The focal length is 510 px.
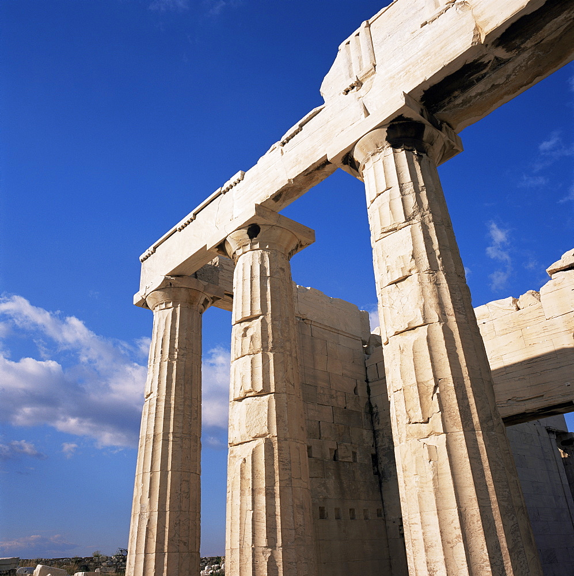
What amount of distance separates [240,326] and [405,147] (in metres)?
4.73

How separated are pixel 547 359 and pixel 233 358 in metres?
7.76

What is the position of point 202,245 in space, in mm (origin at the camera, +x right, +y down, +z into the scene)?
(-2093, -1054, 12727)

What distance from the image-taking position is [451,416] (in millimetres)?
6461

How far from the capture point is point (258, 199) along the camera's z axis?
1138cm

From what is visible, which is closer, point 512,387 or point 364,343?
point 512,387

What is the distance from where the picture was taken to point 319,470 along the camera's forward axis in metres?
14.0

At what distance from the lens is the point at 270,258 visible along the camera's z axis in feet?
36.5

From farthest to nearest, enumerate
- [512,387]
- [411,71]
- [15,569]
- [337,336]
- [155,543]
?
[15,569] → [337,336] → [512,387] → [155,543] → [411,71]

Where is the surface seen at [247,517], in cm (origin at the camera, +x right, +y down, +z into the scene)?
(-67, 389, 866)

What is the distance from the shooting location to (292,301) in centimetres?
1108

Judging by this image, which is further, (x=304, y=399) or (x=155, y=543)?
(x=304, y=399)

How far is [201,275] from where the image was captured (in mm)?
14531

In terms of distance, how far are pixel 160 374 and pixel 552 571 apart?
13620 mm

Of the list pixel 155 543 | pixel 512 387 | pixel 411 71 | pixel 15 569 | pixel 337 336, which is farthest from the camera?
pixel 15 569

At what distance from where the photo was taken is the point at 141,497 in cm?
1149

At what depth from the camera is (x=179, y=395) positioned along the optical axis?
41.7 ft

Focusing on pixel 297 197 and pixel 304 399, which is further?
pixel 304 399

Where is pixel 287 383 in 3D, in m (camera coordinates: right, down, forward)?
(0.01, 1.84, 9.89)

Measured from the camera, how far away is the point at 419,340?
7.02 metres

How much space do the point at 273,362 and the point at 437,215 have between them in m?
4.18

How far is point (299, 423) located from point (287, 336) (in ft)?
5.81

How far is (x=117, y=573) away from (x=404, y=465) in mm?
18449
